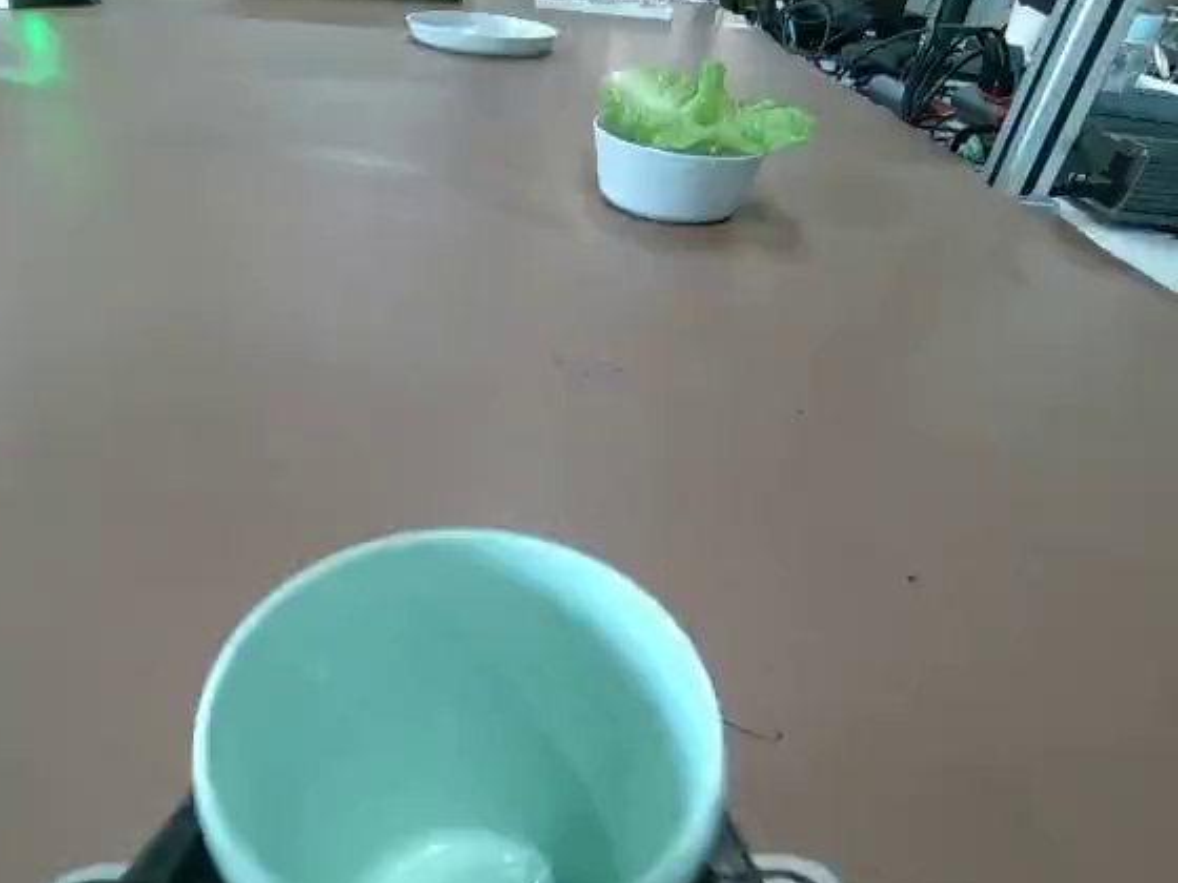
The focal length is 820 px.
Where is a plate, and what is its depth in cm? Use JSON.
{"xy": [447, 30], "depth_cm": 92.0}
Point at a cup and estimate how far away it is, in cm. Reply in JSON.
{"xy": [459, 743], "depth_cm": 16.8}
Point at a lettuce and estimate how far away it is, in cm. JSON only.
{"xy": [661, 108], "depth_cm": 57.3}
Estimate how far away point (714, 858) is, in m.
0.11
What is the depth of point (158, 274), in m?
0.41
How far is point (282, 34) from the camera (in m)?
0.94
